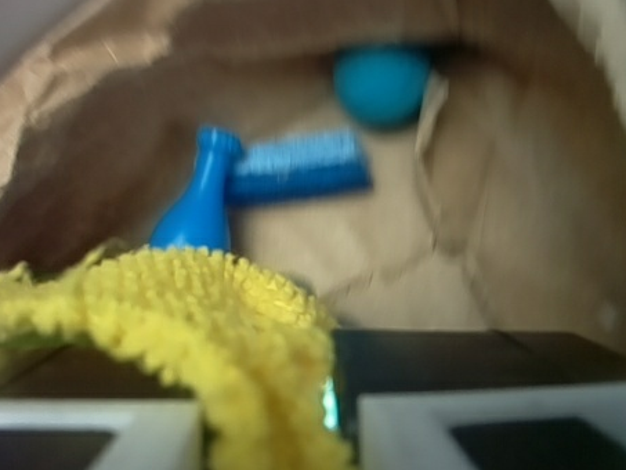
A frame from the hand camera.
Can you tell if pixel x=621, y=71 is more than 20 centimetres away from the camera? Return a boolean.
=> false
Report the depth value at pixel x=261, y=243. Roughly is fine. Spell it out.
=> twenty centimetres
the depth at pixel x=50, y=69? Roughly is fine. Spell it out.
=> twelve centimetres
How far off is pixel x=62, y=191 from whoever took this picture? Roughly is fine. Spell it out.
=> seventeen centimetres
What depth does the camera see pixel x=509, y=285 at? Roughly is fine. Spell it out.
=> nineteen centimetres
Work out how far pixel x=158, y=86 is from the camera's viewpoint. Roughly is fine. Spell it out.
=> seventeen centimetres
Depth to pixel x=415, y=71, please. Roughly is fine. Spell it out.
=> eighteen centimetres
